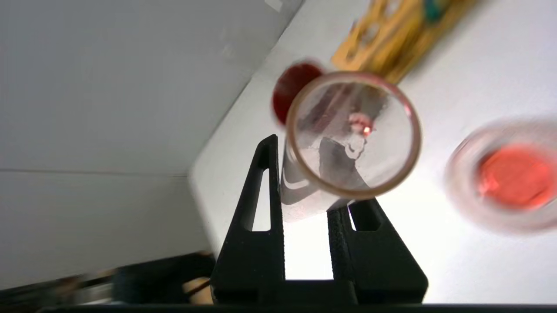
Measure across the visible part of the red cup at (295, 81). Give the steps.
True span ≈ 7.4 cm
Opposite edges: (273, 112), (311, 61)
Apparent span = √((311 − 273)² + (112 − 61)²) = 64 px
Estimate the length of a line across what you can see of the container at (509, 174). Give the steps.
True span ≈ 10.2 cm
Opposite edges: (501, 121), (501, 231)
Apparent span = 231 − 121 = 110 px
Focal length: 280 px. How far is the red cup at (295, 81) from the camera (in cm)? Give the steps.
Depth = focal length × true span ÷ apparent span = 280 × 7.4 ÷ 64 = 32.4 cm
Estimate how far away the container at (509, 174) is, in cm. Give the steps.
Depth = focal length × true span ÷ apparent span = 280 × 10.2 ÷ 110 = 26.0 cm
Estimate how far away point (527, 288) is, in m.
0.24
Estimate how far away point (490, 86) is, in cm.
27.2
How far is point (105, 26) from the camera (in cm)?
35.0
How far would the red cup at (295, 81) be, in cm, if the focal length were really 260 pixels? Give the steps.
Depth = focal length × true span ÷ apparent span = 260 × 7.4 ÷ 64 = 30.1 cm
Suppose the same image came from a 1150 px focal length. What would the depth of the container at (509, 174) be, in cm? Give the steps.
Depth = focal length × true span ÷ apparent span = 1150 × 10.2 ÷ 110 = 106.6 cm
